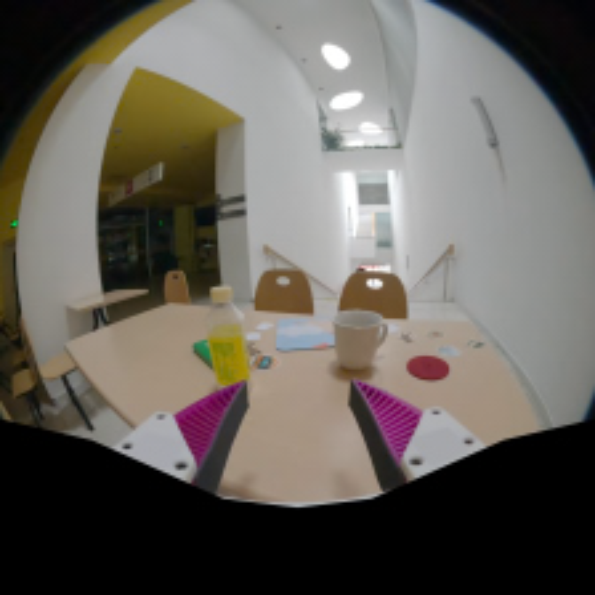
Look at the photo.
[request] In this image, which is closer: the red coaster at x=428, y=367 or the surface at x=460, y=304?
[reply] the red coaster at x=428, y=367
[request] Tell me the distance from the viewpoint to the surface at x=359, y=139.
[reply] 704.2 centimeters
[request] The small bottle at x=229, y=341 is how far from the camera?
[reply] 31.6 centimeters
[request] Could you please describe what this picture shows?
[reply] A gripper with two purple-ribbed fingers faces a light wooden table holding a bottle with a yellow label, a white mug, a red disc and some small flat items, with chairs and white walls beyond.
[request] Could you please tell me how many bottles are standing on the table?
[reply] There is one bottle on the table.
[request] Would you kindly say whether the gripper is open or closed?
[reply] It is open.
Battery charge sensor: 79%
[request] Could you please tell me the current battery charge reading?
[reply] 79%
